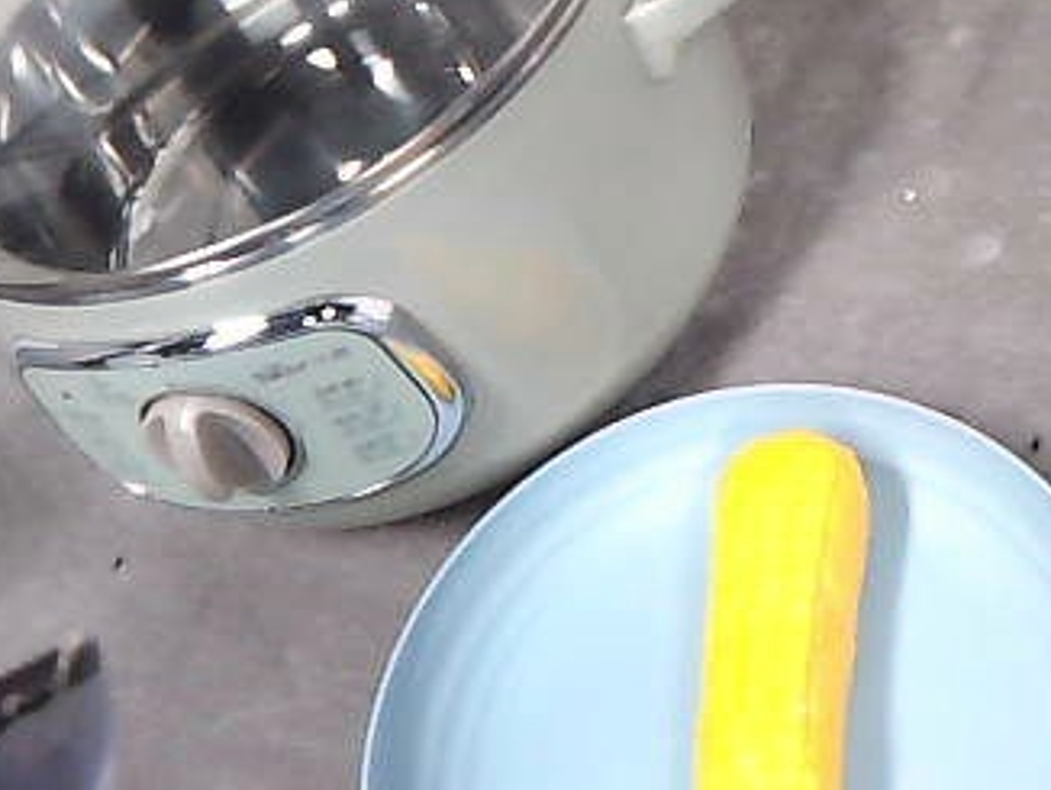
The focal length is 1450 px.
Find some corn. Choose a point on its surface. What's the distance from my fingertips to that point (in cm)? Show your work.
Where the fingertips would meet: pixel (624, 679), depth ≈ 13.4 cm
Corn: pixel (788, 507), depth ≈ 36.9 cm
Forward = object depth - fingertip depth = 36.9 - 13.4 = 23.5 cm
Right of the fingertips ≈ 4.1 cm
Down from the fingertips ≈ 0.2 cm
Straight-line distance = √(forward² + right² + down²) = √(23.5² + 4.1² + 0.2²) = 23.9 cm
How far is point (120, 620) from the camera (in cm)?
47.3
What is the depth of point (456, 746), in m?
0.394
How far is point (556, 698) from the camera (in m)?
0.398
